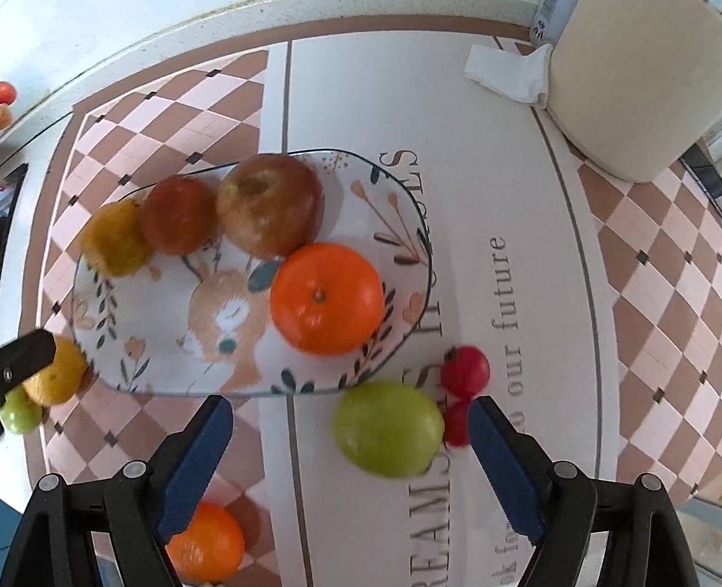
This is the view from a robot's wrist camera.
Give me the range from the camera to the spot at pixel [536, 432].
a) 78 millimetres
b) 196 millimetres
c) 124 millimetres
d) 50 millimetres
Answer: b) 196 millimetres
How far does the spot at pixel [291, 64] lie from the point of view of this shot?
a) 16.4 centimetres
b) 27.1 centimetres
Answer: b) 27.1 centimetres
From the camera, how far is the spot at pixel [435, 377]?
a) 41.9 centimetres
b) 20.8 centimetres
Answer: b) 20.8 centimetres
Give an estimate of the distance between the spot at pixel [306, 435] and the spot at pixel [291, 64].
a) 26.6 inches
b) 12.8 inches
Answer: b) 12.8 inches
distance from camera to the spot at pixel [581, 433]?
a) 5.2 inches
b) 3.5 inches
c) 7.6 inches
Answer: c) 7.6 inches
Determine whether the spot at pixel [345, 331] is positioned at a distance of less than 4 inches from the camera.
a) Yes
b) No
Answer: b) No
